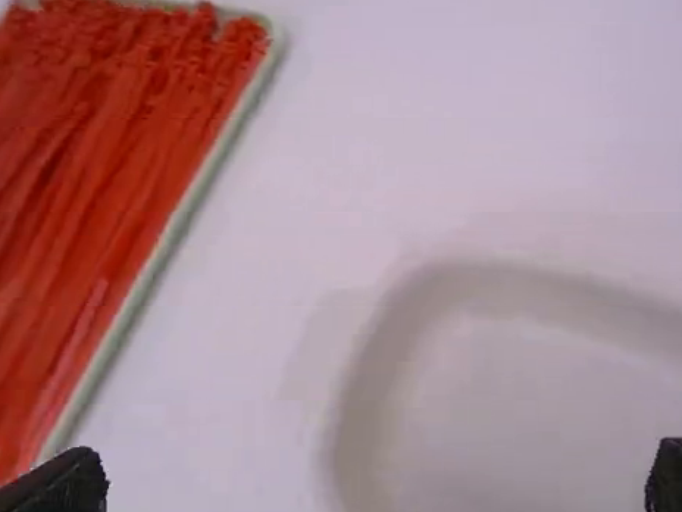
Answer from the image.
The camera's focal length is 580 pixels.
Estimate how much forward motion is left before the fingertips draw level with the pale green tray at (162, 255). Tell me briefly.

Close to 9.3 inches.

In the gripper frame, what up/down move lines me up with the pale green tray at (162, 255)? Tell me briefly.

Move the gripper 2.7 inches down.

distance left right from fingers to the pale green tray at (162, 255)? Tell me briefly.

Probably 5.0 inches left.

